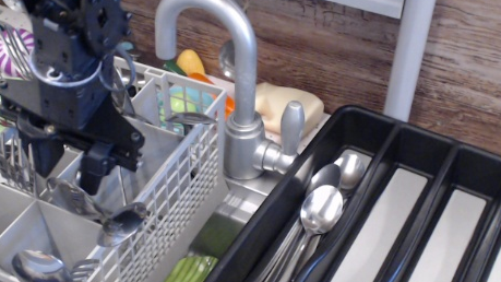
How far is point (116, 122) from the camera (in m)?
0.42
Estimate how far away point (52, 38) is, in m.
0.36
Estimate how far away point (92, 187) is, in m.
0.45
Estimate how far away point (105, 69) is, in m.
0.41
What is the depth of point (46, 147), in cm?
45.5
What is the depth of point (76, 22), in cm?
35.3
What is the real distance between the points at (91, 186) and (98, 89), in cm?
7.2
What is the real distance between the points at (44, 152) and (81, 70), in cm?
10.2
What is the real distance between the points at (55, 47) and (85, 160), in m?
0.09
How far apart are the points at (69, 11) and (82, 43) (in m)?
0.02
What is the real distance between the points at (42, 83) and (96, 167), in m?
0.07
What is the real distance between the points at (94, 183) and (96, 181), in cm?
0.3
